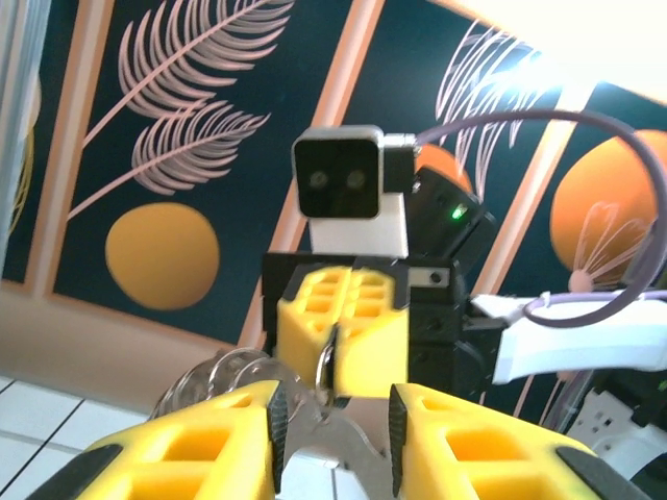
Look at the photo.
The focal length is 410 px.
So how far away from us is the spot at pixel x=74, y=273 in this picture? Answer: 0.655 m
So how far away from us is the spot at pixel x=587, y=82 in this picture? Answer: 0.629 m
So how far away from us is the spot at pixel x=499, y=326 in this picture? Answer: 0.305 m
So how far away from us is the spot at pixel x=579, y=185 in this picture? Answer: 0.671 m
